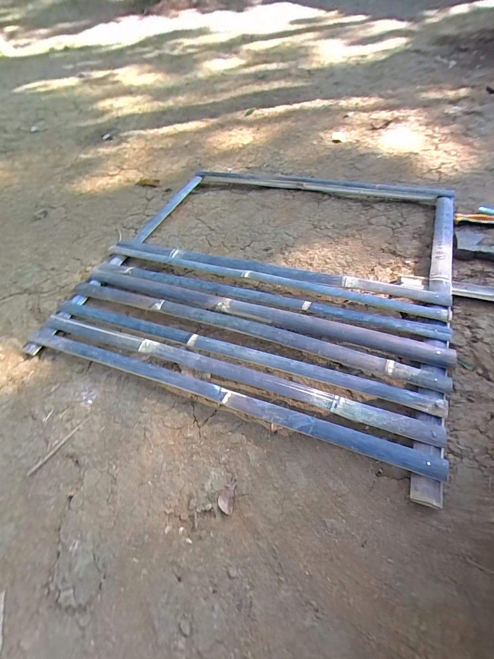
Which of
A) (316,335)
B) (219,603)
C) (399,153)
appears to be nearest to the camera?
(219,603)

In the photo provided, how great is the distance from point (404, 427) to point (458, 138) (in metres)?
1.34

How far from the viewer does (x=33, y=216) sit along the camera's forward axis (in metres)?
1.21

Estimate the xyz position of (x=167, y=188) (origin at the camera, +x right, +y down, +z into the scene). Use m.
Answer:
(-0.329, -0.585, 1.273)

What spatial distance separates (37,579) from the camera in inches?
17.95

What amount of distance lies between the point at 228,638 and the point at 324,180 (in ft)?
3.87

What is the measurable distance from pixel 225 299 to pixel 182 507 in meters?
0.43

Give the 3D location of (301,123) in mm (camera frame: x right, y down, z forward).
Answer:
(270, -1017, 1515)

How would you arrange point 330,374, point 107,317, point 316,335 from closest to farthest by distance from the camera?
point 330,374
point 316,335
point 107,317

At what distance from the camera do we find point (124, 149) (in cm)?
159.9

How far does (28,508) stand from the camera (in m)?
0.52

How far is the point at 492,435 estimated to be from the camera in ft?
1.67

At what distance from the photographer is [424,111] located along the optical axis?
147.7 centimetres

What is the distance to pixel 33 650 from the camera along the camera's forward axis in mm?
404

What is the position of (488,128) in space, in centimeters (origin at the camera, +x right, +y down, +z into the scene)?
(103.1, -85.6, 131.2)

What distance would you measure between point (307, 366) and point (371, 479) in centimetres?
21.1

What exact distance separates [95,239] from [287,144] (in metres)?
0.93

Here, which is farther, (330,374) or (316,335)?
(316,335)

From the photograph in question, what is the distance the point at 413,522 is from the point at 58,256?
45.40 inches

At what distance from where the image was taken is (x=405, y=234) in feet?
2.88

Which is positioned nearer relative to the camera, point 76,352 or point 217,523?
point 217,523

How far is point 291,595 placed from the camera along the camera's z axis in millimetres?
417

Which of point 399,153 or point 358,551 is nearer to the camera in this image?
point 358,551
